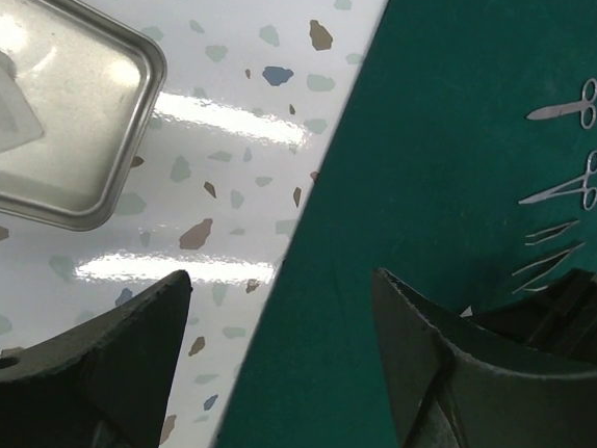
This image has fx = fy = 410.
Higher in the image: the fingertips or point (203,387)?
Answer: In the image, the fingertips appear higher than point (203,387).
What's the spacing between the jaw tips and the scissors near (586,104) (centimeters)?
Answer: The scissors near (586,104) is 43.3 centimeters away.
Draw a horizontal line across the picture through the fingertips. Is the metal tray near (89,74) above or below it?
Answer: The metal tray near (89,74) appears above the fingertips in the picture.
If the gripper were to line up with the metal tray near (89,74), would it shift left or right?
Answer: Left for the metal tray near (89,74).
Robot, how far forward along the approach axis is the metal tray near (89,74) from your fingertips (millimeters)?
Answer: Looks like 88 millimeters.
